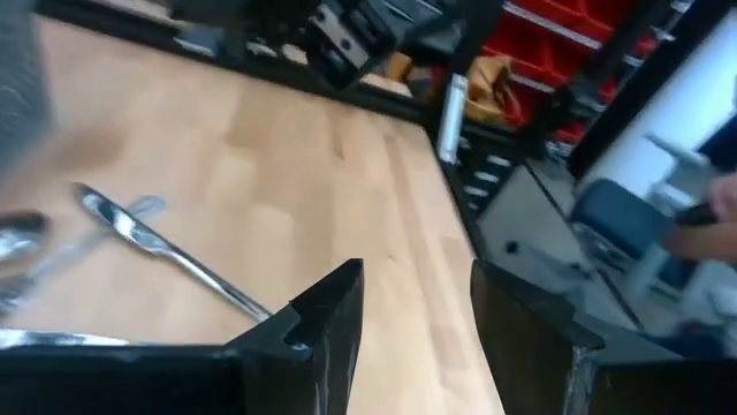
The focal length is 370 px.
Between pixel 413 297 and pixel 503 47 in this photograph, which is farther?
pixel 503 47

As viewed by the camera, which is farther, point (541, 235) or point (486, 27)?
point (541, 235)

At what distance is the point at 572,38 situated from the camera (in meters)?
2.077

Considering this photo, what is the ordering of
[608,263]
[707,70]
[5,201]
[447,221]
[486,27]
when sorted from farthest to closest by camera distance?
[707,70] > [608,263] > [486,27] > [447,221] > [5,201]

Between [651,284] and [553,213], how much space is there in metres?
1.015

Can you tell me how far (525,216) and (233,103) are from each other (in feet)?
6.284

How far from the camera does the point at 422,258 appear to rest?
439mm

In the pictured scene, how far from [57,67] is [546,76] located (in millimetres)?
2331

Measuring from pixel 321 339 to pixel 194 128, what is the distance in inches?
18.48

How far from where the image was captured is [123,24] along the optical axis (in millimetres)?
556

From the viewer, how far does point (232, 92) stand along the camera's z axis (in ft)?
1.820

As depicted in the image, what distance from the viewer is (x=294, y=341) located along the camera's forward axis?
0.201 ft

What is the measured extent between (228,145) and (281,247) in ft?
0.557

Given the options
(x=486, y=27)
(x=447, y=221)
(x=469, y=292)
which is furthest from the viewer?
(x=486, y=27)

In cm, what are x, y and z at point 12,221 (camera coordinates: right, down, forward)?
(-28.1, 0.8, 28.8)

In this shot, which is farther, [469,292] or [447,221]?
[447,221]

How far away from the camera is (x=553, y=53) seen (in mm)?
2143

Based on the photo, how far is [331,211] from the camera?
17.44 inches

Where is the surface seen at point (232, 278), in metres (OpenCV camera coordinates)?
(-0.124, 0.059, 0.331)

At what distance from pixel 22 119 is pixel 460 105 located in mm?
572

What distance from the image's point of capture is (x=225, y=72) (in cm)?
58.9

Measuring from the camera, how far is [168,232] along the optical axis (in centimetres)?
34.2

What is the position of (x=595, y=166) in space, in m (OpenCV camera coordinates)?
(1.508, -0.303, 2.491)
